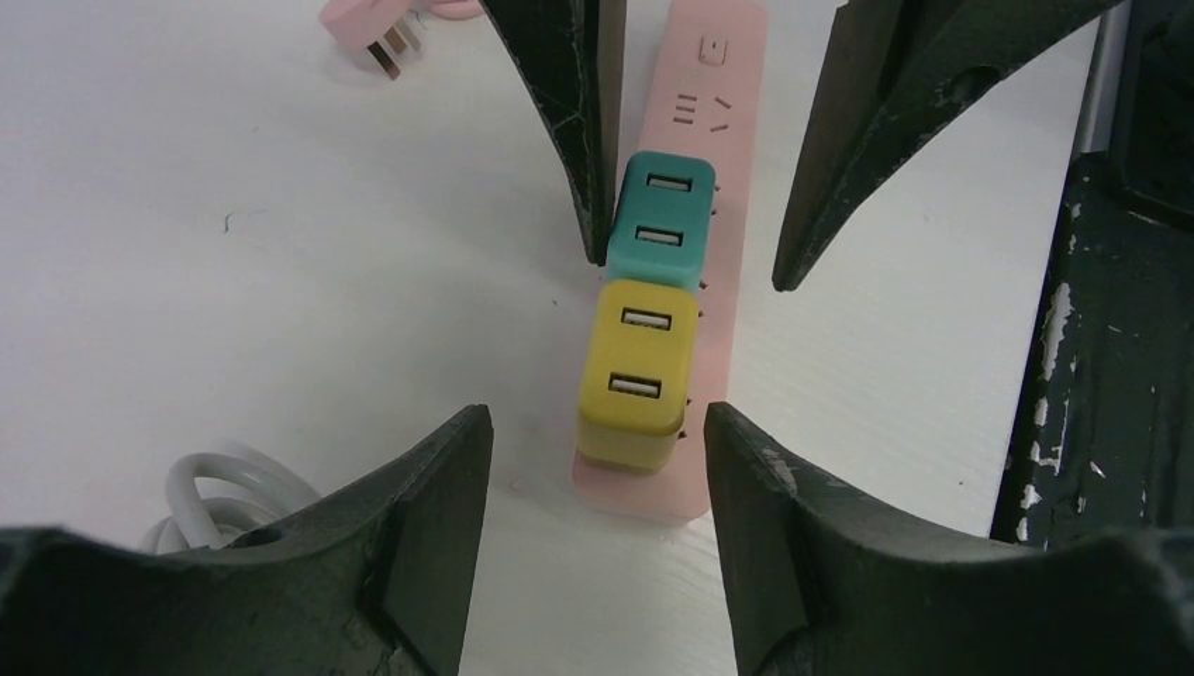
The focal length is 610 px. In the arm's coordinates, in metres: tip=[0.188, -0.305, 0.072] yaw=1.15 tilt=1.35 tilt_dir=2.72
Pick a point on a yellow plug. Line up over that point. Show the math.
Yellow plug: at (637, 371)
Where the gripper would land: (599, 415)
Offset right in the picture: about 0.010 m
Offset up in the picture: about 0.008 m
Picture right, in the arm's axes = (cos(yaw), sin(yaw)) = (cos(1.15), sin(1.15)) = (0.408, 0.913)
Picture up, in the arm's axes = (-sin(yaw), cos(yaw)) = (-0.913, 0.408)
Move = offset right * picture right + offset up * picture up = 0.010 * (0.408, 0.913) + 0.008 * (-0.913, 0.408) = (-0.003, 0.012) m
New position = tip + move = (0.188, -0.305) + (-0.003, 0.012) = (0.185, -0.293) m
Length of the move = sqrt((-0.003)^2 + 0.012^2) = 0.012 m
Lined up to begin with (within 0.02 m)? 0.012 < 0.02, so yes
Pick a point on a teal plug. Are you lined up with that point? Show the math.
Teal plug: at (659, 217)
Where the gripper would land: (599, 415)
Offset right in the picture: about 0.017 m
Offset up in the picture: about 0.051 m
Picture right, in the arm's axes = (cos(yaw), sin(yaw)) = (cos(1.15), sin(1.15)) = (0.408, 0.913)
Picture up, in the arm's axes = (-sin(yaw), cos(yaw)) = (-0.913, 0.408)
Move = offset right * picture right + offset up * picture up = 0.017 * (0.408, 0.913) + 0.051 * (-0.913, 0.408) = (-0.040, 0.036) m
New position = tip + move = (0.188, -0.305) + (-0.040, 0.036) = (0.148, -0.269) m
Length of the move = sqrt((-0.040)^2 + 0.036^2) = 0.054 m
Lined up (within 0.02 m)? 0.054 >= 0.02, so no
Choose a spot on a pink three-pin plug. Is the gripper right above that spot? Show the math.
Pink three-pin plug: at (371, 31)
Where the gripper would land: (599, 415)
Offset right in the picture: about -0.095 m
Offset up in the picture: about 0.179 m
Picture right, in the arm's axes = (cos(yaw), sin(yaw)) = (cos(1.15), sin(1.15)) = (0.408, 0.913)
Picture up, in the arm's axes = (-sin(yaw), cos(yaw)) = (-0.913, 0.408)
Move = offset right * picture right + offset up * picture up = -0.095 * (0.408, 0.913) + 0.179 * (-0.913, 0.408) = (-0.202, -0.014) m
New position = tip + move = (0.188, -0.305) + (-0.202, -0.014) = (-0.014, -0.319) m
Length of the move = sqrt((-0.202)^2 + (-0.014)^2) = 0.202 m
Lined up (within 0.02 m)? 0.202 >= 0.02, so no
